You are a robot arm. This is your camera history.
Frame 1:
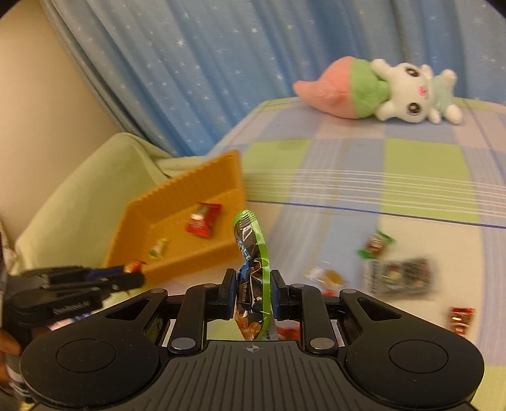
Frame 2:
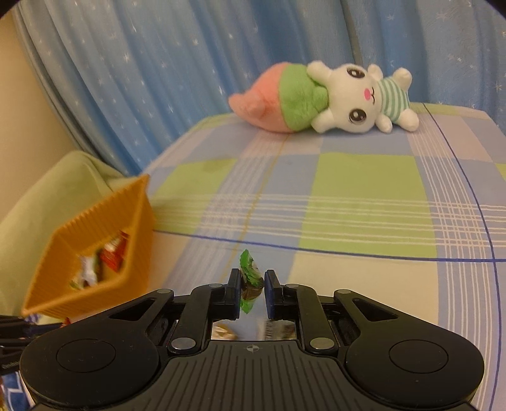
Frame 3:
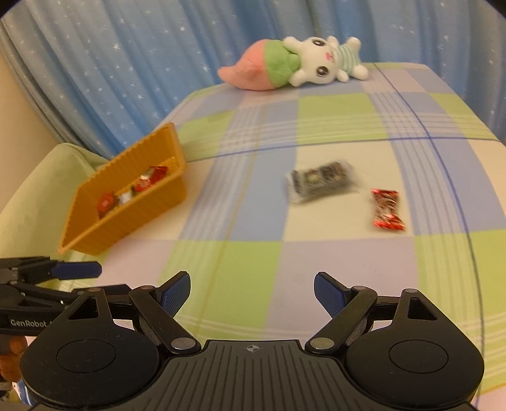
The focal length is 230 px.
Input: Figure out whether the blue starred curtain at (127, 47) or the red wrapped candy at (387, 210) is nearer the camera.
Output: red wrapped candy
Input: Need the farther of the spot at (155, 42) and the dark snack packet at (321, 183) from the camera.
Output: spot at (155, 42)
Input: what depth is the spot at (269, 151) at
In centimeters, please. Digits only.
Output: 37.2
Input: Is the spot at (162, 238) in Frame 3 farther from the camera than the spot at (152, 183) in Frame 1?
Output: No
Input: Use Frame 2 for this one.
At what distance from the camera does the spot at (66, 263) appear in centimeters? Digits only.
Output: 35.9
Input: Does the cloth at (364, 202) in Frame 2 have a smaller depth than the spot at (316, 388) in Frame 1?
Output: No
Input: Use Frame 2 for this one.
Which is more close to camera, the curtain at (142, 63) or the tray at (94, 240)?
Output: tray
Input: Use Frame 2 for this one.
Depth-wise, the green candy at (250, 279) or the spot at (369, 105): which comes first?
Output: green candy at (250, 279)
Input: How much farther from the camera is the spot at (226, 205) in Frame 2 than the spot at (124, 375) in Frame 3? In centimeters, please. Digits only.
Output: 29.3
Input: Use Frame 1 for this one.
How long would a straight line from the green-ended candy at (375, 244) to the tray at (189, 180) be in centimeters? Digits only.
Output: 33.7
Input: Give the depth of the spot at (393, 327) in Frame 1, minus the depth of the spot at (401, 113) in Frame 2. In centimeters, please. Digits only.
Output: -25.3
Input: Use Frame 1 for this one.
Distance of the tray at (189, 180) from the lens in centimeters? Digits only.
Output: 43.5
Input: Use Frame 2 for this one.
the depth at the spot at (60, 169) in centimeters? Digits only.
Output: 93.8
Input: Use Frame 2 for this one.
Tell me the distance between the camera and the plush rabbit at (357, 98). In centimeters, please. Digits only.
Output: 30.8
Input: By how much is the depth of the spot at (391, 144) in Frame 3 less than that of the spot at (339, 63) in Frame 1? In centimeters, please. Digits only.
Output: 8.9
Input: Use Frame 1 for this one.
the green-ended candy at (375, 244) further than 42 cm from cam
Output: No
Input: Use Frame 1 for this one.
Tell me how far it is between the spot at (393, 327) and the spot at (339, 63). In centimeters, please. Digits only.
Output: 49.6
